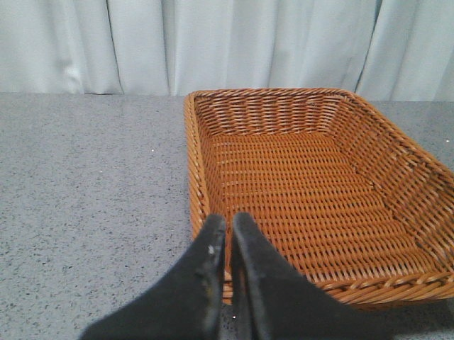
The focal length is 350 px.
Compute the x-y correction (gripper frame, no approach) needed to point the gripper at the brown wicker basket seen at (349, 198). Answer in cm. 13.4 right, then 10.2 down
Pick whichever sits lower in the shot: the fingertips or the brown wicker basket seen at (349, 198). the fingertips
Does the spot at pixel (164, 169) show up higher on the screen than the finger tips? yes
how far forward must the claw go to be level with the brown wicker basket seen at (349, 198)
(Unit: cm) 23.6
